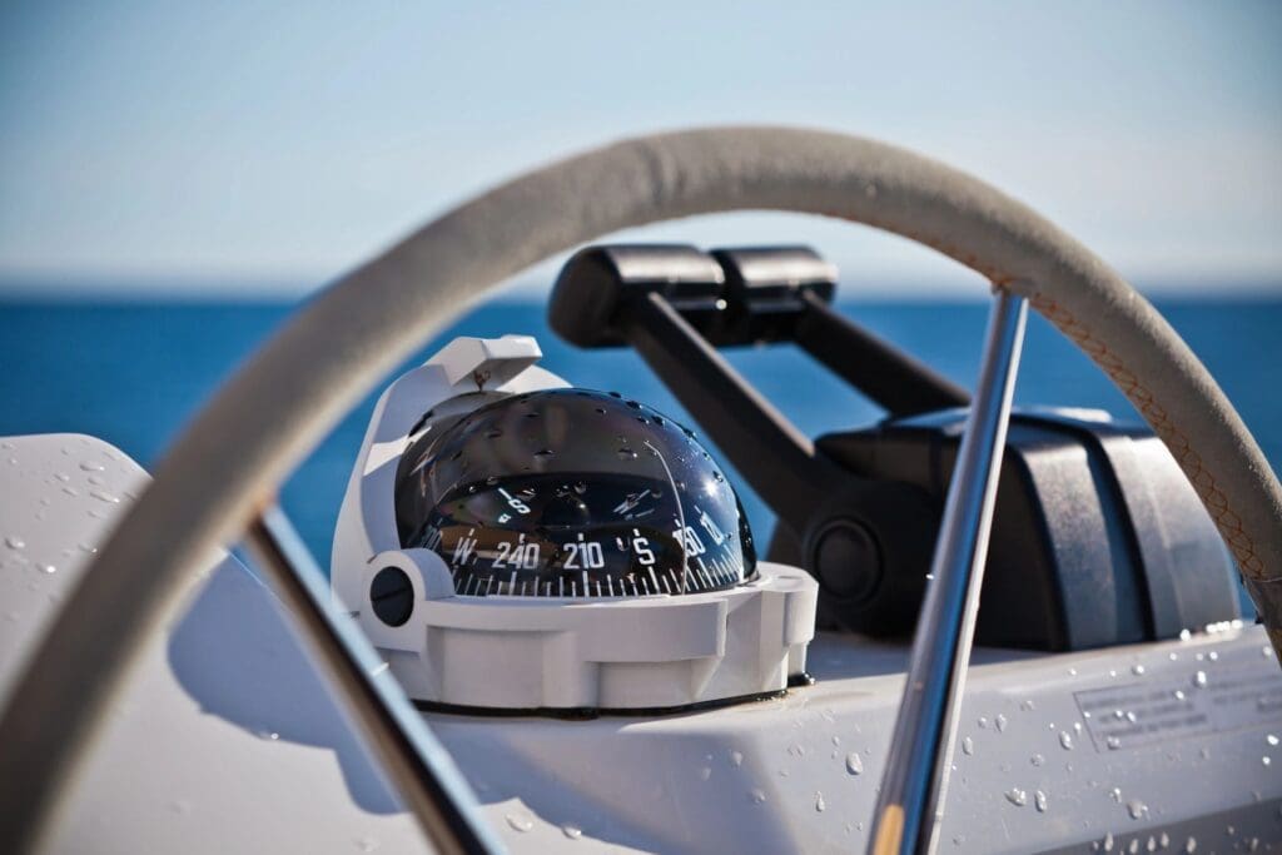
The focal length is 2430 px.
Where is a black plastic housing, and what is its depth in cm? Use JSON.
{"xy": [1063, 530], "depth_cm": 97.4}
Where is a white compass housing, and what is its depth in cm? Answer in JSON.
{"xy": [562, 617], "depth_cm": 78.5}
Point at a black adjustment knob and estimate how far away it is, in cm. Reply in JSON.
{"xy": [846, 562], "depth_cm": 98.7}
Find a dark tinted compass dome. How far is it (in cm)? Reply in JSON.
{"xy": [571, 501], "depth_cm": 81.2}
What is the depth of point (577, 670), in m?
0.791
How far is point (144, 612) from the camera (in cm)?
52.5
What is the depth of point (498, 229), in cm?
55.5
